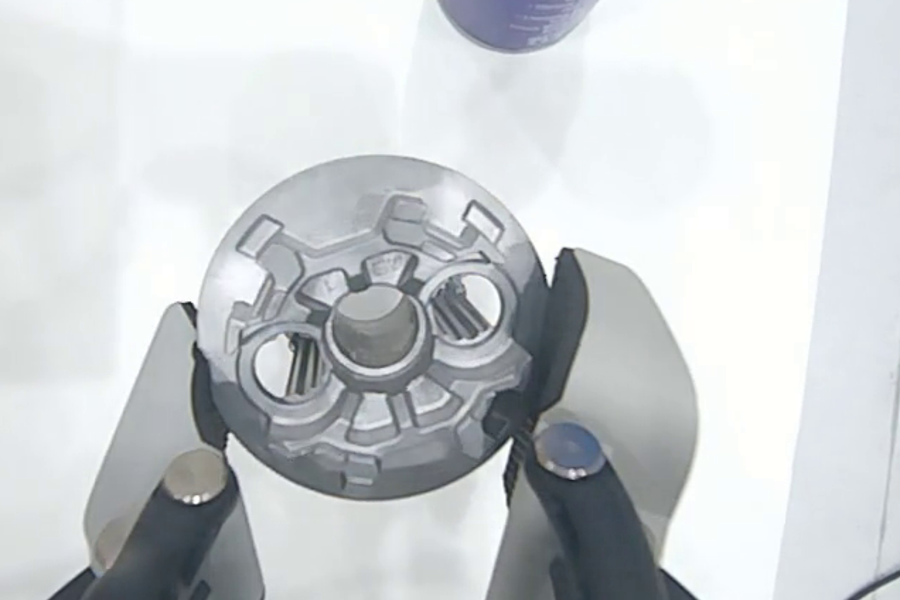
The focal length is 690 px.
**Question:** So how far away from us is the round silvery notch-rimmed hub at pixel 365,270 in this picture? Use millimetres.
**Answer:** about 102 mm

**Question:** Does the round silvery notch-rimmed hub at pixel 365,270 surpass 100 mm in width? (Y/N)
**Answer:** N

